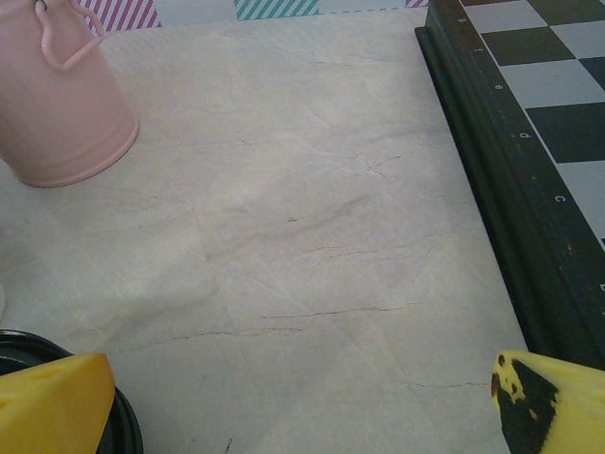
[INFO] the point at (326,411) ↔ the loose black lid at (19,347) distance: 10.9 cm
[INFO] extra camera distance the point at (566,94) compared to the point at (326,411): 4.3 cm
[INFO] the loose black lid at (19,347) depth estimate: 11.8 cm
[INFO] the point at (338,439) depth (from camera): 14.1 cm
